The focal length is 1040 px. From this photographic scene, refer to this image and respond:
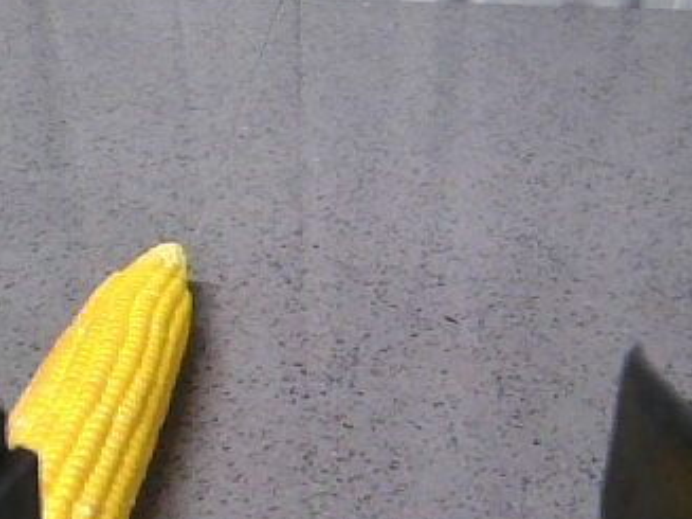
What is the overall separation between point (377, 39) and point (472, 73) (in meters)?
0.076

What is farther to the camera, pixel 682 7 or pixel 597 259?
pixel 682 7

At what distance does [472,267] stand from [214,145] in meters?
0.172

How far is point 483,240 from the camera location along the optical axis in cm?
50.4

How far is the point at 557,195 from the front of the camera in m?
0.536

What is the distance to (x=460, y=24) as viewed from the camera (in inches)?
27.92

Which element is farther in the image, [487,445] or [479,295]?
[479,295]

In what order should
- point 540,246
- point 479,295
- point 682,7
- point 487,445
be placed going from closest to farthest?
point 487,445, point 479,295, point 540,246, point 682,7

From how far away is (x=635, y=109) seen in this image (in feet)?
2.012

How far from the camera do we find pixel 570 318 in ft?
1.500

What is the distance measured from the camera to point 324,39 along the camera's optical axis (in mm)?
688

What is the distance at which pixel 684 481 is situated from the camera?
0.097 meters

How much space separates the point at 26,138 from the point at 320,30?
0.220 metres

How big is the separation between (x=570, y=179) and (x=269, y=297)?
18.3cm

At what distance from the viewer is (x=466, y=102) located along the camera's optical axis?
0.618m

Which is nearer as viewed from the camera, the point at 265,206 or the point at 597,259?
the point at 597,259

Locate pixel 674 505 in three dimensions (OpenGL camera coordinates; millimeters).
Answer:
(30, -22, -100)

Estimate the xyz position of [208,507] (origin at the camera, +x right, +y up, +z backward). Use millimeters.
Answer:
(-48, -86, -371)

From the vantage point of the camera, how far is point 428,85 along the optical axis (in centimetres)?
63.6

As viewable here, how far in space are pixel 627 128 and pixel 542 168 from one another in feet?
0.232

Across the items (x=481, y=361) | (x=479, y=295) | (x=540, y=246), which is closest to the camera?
(x=481, y=361)

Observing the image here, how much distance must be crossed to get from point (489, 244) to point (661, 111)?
0.177 meters

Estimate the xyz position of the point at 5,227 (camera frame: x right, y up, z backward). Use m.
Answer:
(-0.168, 0.016, -0.506)
